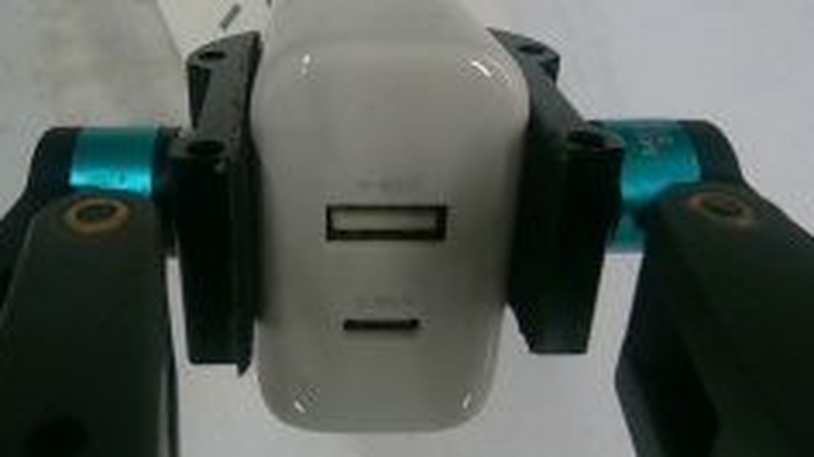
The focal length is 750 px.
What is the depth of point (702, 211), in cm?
7.5
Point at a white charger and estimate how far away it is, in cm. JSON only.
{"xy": [389, 104], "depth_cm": 8.5}
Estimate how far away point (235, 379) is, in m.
0.215
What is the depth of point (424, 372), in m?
0.097
